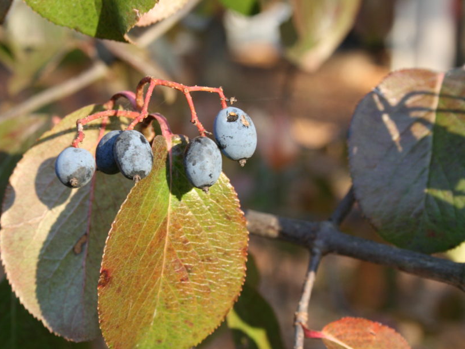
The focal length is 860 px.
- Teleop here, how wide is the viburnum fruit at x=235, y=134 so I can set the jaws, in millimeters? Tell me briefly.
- Best guess: 8 millimetres.
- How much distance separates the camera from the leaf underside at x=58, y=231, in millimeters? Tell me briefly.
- It's about 199 millimetres away.
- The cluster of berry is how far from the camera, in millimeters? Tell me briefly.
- About 170 millimetres.
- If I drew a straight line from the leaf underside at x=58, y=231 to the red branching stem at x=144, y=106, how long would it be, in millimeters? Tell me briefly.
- My estimate is 40 millimetres.
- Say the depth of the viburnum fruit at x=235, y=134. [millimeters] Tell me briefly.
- 177 millimetres, roughly.
